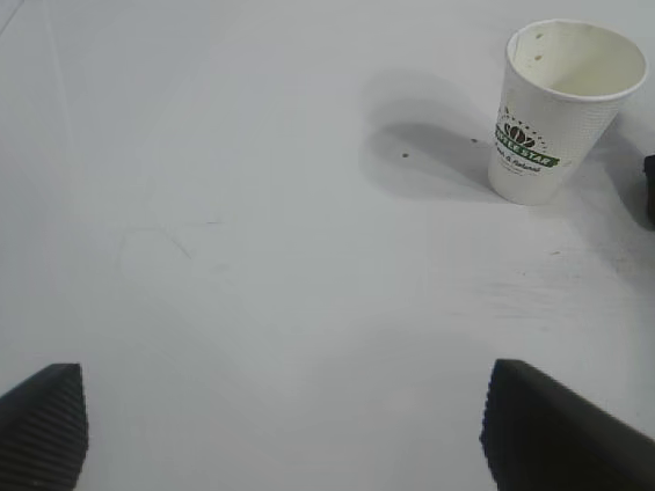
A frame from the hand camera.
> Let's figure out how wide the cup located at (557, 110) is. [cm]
8.0 cm
